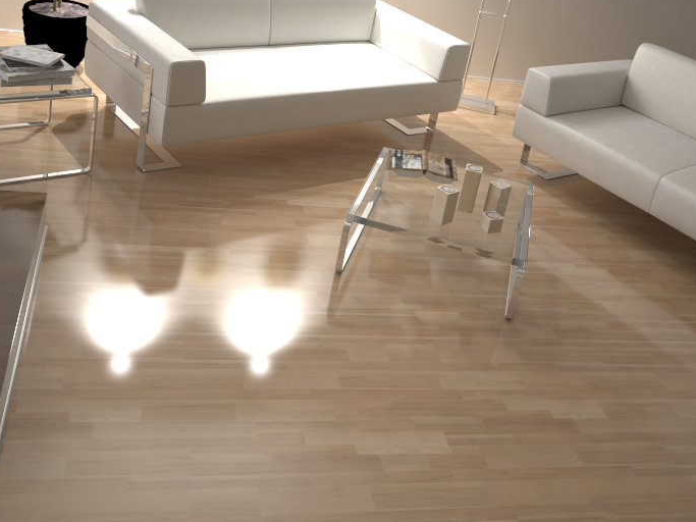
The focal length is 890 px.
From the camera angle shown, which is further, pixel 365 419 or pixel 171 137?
pixel 171 137

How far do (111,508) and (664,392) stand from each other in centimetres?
191

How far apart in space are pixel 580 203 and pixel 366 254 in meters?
1.38

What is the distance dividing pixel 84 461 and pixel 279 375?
674 millimetres

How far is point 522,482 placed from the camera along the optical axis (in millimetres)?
2756

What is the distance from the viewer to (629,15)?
600cm

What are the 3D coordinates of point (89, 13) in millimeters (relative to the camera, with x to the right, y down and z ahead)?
(-1256, -1183, 4202)

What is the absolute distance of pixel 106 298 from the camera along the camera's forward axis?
3.16 metres

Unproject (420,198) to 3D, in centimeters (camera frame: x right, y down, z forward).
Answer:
(30, -26, 368)

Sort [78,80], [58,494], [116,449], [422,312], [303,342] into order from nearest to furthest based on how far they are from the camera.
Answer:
[58,494]
[116,449]
[303,342]
[422,312]
[78,80]

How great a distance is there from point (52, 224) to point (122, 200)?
0.34 meters

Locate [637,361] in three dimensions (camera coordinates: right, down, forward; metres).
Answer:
(1.07, 0.36, 3.39)

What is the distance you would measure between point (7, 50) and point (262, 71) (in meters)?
1.16

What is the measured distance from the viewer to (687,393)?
3.28 meters

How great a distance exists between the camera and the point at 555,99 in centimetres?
442

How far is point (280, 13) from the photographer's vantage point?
4.56 m

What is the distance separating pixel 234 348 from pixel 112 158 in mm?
1431

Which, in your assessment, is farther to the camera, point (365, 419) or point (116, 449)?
point (365, 419)

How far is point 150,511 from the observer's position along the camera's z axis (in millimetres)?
2437

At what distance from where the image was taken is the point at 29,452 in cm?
253

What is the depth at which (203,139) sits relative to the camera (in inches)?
154

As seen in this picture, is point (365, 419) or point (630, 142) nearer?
point (365, 419)

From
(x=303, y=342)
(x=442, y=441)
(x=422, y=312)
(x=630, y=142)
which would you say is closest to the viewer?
(x=442, y=441)
